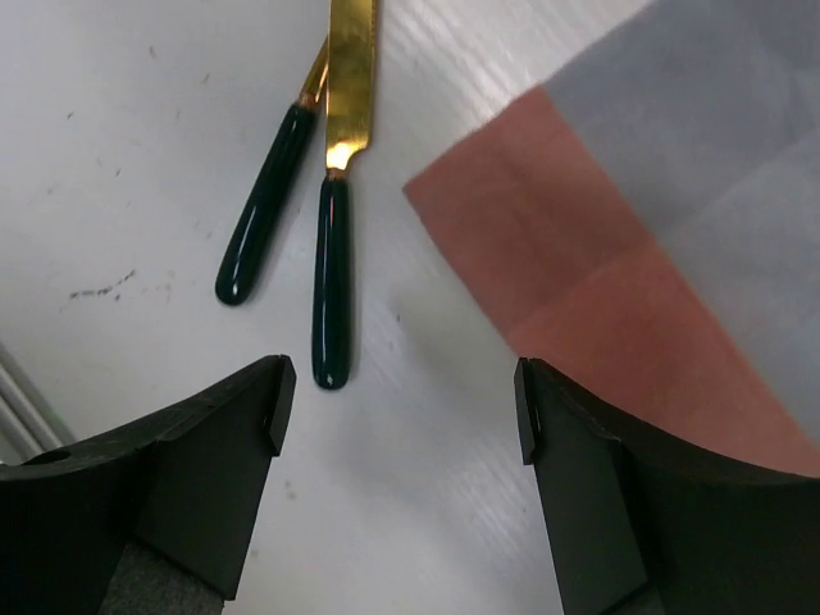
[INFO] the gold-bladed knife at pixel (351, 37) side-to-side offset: 2 cm left
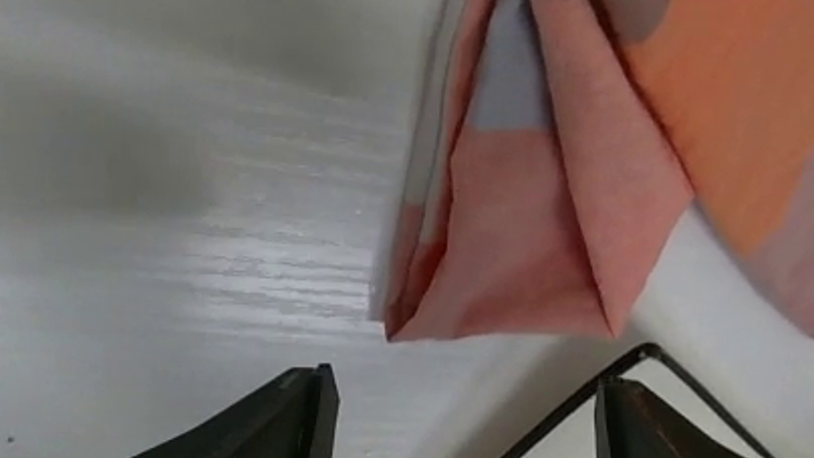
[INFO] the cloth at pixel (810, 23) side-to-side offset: 9 cm right
